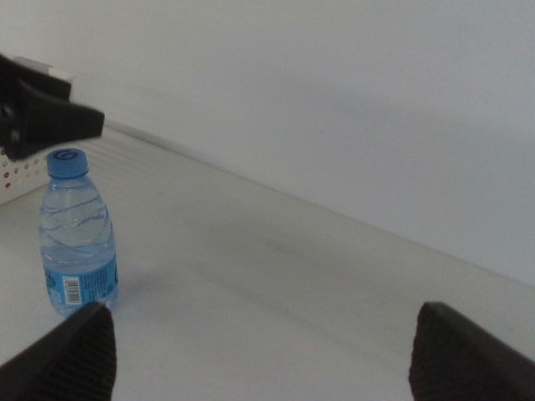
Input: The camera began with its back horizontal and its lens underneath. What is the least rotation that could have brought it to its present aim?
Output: 60°
